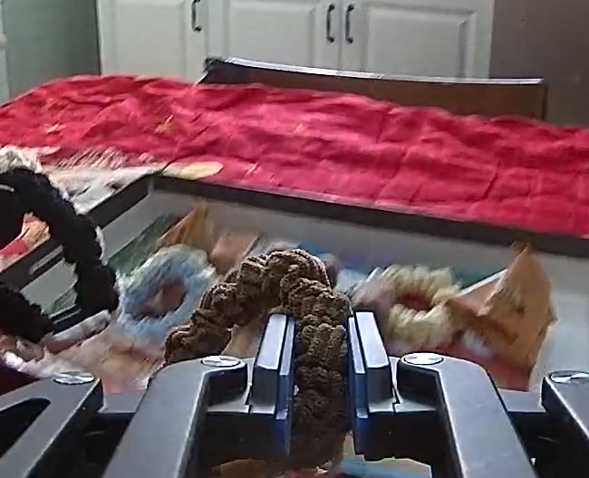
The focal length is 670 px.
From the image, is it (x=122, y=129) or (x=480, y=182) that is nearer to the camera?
(x=480, y=182)

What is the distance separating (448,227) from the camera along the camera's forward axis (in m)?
0.40

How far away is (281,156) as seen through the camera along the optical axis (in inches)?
23.32

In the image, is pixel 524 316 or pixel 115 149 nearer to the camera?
pixel 524 316

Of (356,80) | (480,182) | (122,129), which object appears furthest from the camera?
(356,80)

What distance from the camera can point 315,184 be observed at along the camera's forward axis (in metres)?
0.54

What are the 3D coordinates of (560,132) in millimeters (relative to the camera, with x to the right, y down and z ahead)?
(264, -102, 630)

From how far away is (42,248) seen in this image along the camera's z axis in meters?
0.37

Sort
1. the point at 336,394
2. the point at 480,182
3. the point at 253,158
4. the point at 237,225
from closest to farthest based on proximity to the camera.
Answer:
the point at 336,394, the point at 237,225, the point at 480,182, the point at 253,158

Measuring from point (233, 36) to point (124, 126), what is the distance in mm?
1458

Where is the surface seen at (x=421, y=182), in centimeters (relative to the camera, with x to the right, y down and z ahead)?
(10.2, -4.5, 53.8)

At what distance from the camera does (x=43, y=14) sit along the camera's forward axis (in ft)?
6.95

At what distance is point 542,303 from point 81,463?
0.918ft

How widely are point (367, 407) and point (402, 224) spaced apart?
32.3cm

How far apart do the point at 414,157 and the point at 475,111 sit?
0.27 metres

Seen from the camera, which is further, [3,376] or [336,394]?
[3,376]

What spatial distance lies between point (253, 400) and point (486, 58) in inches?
71.29

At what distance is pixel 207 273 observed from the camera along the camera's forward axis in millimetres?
360

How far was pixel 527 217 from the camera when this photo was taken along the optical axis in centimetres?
47.9

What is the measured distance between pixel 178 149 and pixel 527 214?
0.31 metres

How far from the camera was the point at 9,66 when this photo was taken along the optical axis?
2064mm

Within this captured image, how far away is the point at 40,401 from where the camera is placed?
83mm

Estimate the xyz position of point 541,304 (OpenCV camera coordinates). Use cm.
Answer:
(12.1, 3.4, 31.6)
